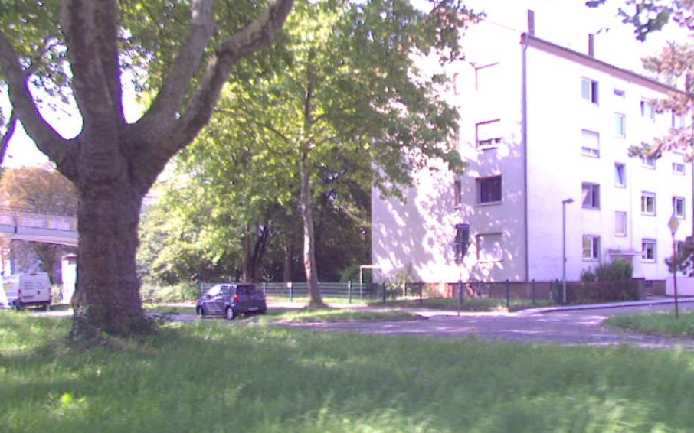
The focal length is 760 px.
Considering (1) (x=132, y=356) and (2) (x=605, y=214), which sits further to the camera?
(2) (x=605, y=214)

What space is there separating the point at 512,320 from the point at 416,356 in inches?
688

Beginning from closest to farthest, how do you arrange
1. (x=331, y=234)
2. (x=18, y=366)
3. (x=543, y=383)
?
(x=543, y=383) → (x=18, y=366) → (x=331, y=234)

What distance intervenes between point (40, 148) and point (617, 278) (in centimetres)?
3059

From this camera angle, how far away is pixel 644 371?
22.0ft

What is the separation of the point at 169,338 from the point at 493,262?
90.6 feet

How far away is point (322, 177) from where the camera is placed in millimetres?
45433

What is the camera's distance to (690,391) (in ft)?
18.9

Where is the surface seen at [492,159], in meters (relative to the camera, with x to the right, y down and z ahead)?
(7.26, -2.75, 37.57)

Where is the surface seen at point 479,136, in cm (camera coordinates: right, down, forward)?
(671, -393, 3847)

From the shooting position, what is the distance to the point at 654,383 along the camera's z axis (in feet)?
20.8

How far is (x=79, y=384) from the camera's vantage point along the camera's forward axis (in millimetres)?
8432

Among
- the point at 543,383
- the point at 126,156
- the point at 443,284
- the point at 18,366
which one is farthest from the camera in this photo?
the point at 443,284

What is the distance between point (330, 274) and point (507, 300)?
694 inches

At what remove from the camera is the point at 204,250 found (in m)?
51.8

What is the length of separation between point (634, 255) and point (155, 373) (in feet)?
122

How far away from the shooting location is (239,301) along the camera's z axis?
33443 millimetres

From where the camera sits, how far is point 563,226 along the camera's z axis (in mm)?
32979

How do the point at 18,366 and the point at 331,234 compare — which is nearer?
the point at 18,366

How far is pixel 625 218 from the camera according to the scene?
139ft

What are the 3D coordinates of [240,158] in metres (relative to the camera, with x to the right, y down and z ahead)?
(-5.72, -3.02, 43.48)

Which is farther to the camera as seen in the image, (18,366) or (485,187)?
(485,187)

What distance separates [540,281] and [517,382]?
30791mm
